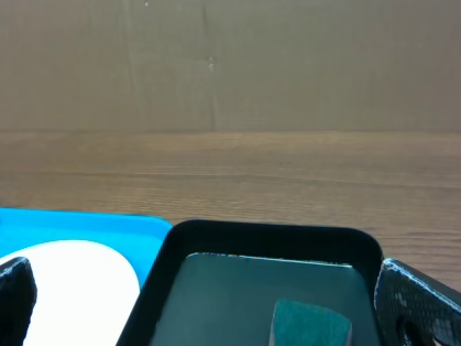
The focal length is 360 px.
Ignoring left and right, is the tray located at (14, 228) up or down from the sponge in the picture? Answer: Up
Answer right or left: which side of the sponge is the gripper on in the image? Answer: Left
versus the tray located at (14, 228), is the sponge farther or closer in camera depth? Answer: Closer
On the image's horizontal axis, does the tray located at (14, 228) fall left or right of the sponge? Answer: Left
